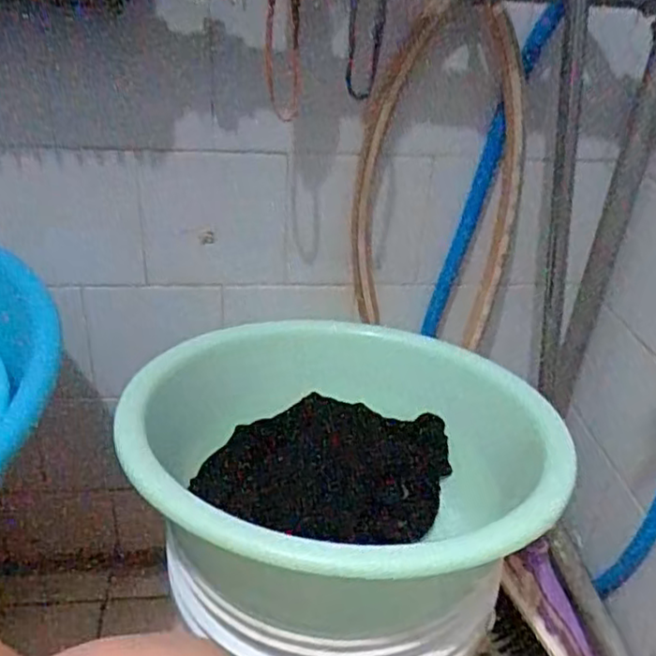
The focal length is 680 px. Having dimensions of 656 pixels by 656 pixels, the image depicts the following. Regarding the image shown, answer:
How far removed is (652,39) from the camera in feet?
1.96

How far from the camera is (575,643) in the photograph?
30.26 inches

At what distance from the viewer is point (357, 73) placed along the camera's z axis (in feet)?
1.81

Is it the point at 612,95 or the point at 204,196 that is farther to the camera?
the point at 204,196

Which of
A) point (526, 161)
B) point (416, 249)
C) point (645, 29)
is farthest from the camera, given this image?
point (416, 249)

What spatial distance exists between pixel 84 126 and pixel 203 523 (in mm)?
386

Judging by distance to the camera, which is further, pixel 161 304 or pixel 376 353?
pixel 161 304

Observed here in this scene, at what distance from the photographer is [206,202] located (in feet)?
2.27

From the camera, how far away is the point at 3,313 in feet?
2.03

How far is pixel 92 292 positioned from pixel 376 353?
333mm

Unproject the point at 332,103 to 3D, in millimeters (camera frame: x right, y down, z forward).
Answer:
(4, -203, 614)

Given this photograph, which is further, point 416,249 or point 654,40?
point 416,249

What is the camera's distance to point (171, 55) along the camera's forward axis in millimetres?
439

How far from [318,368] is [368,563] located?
0.30 meters

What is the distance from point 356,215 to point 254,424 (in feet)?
0.78

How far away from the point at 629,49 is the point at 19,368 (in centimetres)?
62.9

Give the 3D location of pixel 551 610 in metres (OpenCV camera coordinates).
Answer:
(0.261, 0.329, 0.791)

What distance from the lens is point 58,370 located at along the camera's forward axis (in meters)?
0.66

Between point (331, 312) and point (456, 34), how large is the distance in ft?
1.05

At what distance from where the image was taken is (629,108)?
2.062ft

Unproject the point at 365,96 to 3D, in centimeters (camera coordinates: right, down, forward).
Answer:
(3.3, -20.2, 59.4)

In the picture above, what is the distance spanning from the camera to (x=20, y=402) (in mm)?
671

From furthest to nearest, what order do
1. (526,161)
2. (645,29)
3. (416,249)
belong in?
(416,249)
(526,161)
(645,29)
